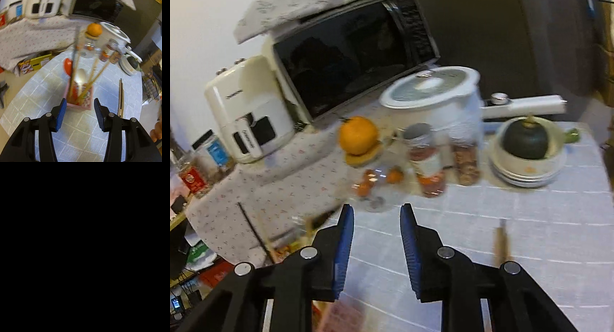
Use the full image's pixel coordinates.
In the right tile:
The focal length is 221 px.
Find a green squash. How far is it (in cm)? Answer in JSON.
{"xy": [527, 139], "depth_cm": 31.9}
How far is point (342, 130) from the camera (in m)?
0.417
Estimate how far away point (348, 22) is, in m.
0.503
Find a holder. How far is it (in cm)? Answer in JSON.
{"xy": [342, 324], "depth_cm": 22.9}
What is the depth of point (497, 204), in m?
0.358
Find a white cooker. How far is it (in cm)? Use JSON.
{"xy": [434, 100], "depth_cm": 39.1}
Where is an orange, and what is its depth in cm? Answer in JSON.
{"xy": [358, 135], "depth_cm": 40.8}
